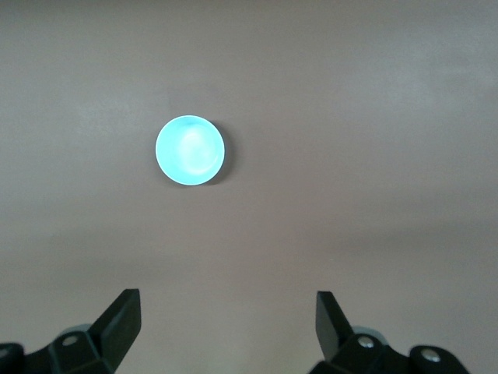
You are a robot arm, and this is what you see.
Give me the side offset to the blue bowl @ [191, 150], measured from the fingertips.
Left: 9.7 cm
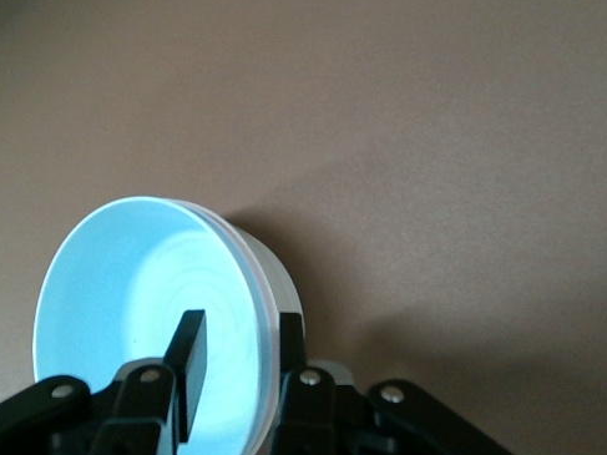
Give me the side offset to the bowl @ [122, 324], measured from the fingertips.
Left: 6.5 cm
